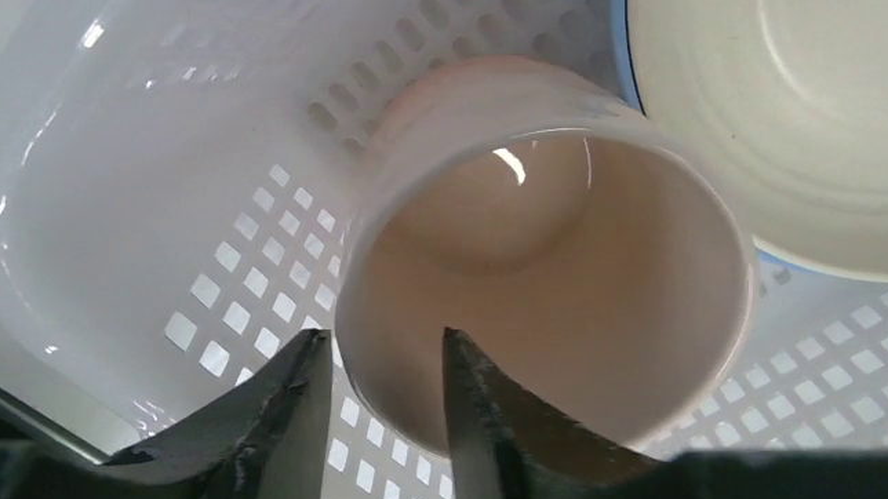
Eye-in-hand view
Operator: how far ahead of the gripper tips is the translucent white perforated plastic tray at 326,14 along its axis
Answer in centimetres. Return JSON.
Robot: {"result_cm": 10.6}
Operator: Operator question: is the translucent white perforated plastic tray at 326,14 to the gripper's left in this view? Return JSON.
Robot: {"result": true}
